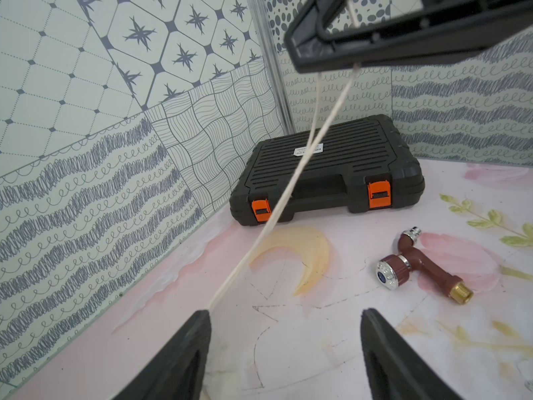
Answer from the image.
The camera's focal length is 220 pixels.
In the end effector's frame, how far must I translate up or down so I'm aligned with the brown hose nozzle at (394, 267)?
down 12.6 centimeters
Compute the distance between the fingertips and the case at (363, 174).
about 34.7 centimeters
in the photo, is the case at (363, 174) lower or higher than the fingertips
higher
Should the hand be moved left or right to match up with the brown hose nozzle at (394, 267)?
right
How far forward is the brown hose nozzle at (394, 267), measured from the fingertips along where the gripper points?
about 16.1 centimeters
